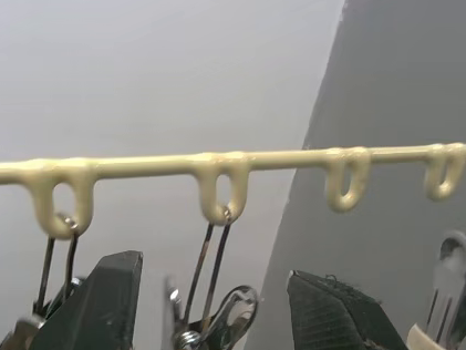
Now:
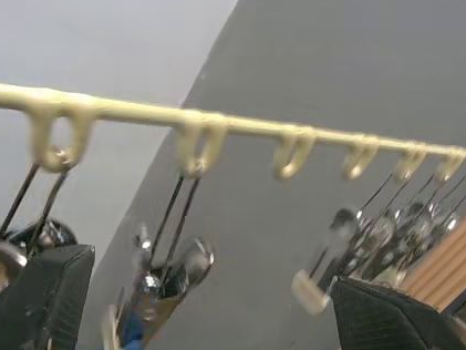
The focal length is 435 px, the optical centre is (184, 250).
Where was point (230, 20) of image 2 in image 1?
[334, 68]
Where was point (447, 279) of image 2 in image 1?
out of view
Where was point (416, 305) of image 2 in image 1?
on the gripper
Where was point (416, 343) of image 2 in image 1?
on the gripper
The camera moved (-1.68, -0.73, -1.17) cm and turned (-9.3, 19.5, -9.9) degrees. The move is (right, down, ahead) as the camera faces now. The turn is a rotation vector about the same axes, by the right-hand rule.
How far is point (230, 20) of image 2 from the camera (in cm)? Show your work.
In image 1: (334, 68)
Lens distortion: small
With the camera's turn undone = (334, 68) rotated by (9.3, -19.5, 9.9) degrees = (221, 12)
Disparity in x = 221 - 230 = -9 px, too small to triangulate
Estimated depth: about 89.3 cm
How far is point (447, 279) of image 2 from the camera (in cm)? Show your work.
In image 1: out of view, so can't triangulate
Estimated depth: about 40.6 cm
